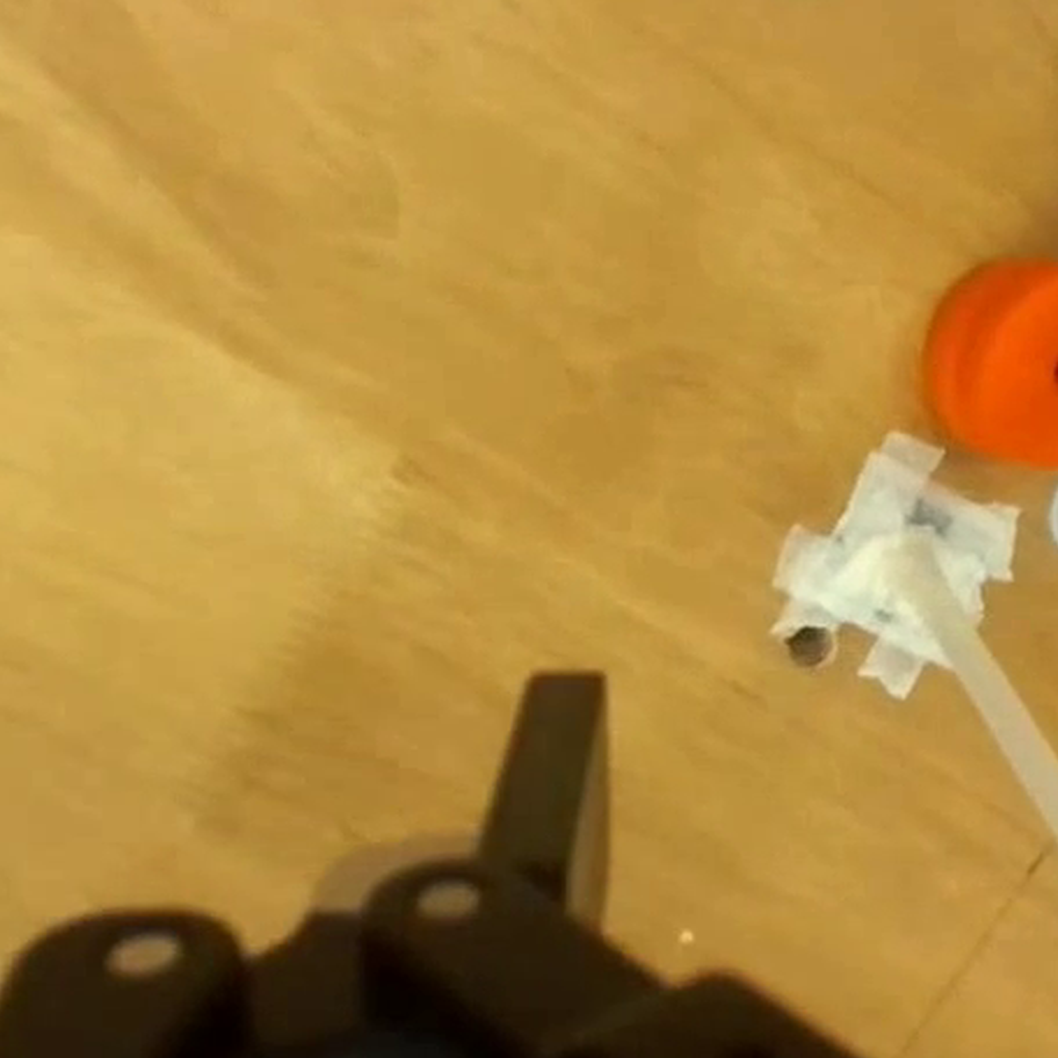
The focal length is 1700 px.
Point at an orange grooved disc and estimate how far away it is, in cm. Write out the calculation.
Position in the image: (1038, 360)
Endpoints: (1037, 261), (1037, 465)
Size in the image = 465 - 261 = 204 px
Real size ≈ 3.6 cm
Depth = focal length × real size / size in the image = 1700 × 3.6 / 204 = 30.0 cm
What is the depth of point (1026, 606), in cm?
34.3
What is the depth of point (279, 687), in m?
0.290
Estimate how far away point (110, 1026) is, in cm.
10.0
